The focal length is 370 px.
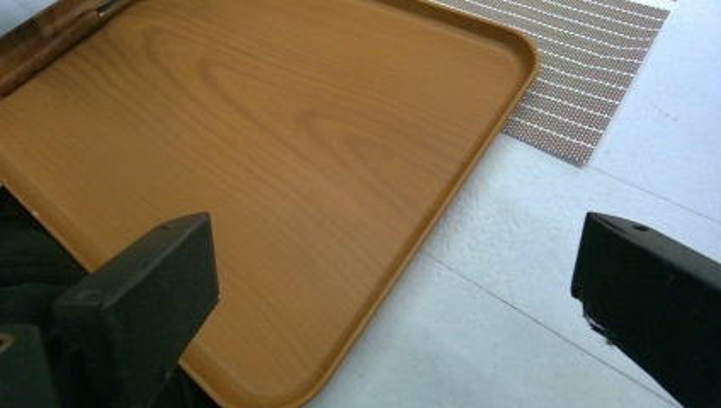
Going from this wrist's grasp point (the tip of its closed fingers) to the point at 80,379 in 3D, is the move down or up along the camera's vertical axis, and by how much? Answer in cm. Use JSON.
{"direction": "down", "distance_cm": 2.1}

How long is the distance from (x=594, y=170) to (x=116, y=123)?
30.2 cm

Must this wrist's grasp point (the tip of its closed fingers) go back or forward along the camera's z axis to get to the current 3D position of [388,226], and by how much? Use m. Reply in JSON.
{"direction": "forward", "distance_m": 0.080}

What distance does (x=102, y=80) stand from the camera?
27.6 centimetres

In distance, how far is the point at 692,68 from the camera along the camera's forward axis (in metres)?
0.226

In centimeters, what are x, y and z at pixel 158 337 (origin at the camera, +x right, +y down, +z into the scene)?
(-3.7, 2.5, 6.8)

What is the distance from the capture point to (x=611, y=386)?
0.152 m

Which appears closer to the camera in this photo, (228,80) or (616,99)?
(616,99)

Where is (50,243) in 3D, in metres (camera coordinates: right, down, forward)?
(-0.176, 0.023, 0.209)

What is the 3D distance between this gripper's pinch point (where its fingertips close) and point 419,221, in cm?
8.2

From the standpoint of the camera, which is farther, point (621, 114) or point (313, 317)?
point (621, 114)

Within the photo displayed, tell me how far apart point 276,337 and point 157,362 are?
109 mm

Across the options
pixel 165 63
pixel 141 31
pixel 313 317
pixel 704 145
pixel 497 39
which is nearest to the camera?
pixel 313 317

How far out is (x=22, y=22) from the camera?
33.2 centimetres

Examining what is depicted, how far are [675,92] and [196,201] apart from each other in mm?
291

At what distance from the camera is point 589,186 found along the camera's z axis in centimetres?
19.6

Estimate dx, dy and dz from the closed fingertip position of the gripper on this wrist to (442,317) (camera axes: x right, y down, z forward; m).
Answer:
(0.030, 0.046, 0.060)

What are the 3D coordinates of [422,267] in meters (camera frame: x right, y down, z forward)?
(0.031, 0.032, 0.184)

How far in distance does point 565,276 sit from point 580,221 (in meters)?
0.032

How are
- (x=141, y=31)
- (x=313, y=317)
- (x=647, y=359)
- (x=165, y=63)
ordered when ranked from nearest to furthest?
(x=647, y=359), (x=313, y=317), (x=165, y=63), (x=141, y=31)

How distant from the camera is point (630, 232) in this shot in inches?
3.04

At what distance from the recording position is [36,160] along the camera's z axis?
24.5 centimetres

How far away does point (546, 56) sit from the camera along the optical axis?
0.795 ft

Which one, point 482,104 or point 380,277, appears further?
point 482,104

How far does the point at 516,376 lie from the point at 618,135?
14.8cm

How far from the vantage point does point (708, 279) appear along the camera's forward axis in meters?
0.060
